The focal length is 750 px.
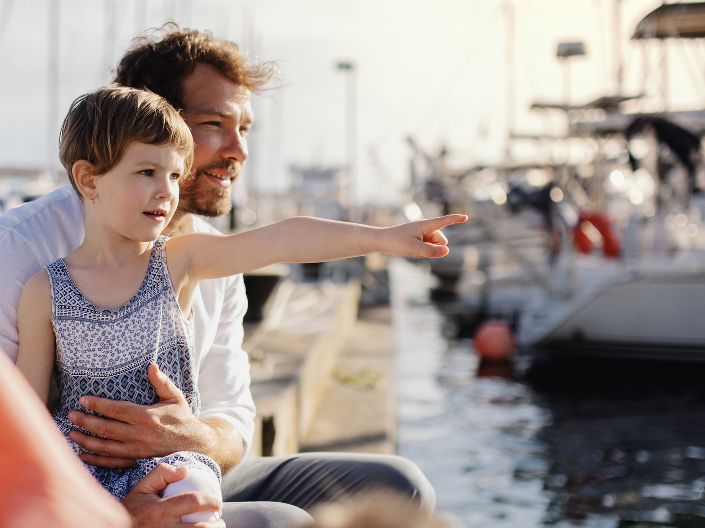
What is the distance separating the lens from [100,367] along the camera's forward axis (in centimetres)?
177

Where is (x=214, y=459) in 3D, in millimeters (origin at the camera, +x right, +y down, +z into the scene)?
(-351, 497, 1875)

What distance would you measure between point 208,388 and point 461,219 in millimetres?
898

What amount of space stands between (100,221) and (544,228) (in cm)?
1776

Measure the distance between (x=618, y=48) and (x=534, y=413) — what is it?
10.1 m

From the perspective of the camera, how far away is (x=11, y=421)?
0.79m

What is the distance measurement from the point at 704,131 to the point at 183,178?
41.6ft

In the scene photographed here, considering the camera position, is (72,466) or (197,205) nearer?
(72,466)

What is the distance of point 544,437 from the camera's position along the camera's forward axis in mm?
7504

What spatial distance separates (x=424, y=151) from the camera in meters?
13.1

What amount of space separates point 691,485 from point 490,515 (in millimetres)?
1788

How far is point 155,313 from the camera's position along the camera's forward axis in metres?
1.86

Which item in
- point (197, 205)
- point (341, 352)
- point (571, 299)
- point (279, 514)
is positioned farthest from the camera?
point (571, 299)

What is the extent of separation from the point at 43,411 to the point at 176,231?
1513 mm

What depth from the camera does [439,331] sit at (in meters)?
15.6

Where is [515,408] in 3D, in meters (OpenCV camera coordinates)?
(1.90, 1.69, 8.74)

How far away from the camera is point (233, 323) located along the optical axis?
2381 mm

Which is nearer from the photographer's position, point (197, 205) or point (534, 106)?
point (197, 205)

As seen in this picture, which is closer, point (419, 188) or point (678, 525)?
point (678, 525)

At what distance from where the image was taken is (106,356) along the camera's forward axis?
1778 millimetres

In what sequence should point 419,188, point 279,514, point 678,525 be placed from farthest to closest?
point 419,188
point 678,525
point 279,514

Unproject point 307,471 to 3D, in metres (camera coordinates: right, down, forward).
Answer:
(-0.13, 0.60, 2.14)

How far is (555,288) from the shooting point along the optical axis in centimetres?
1265
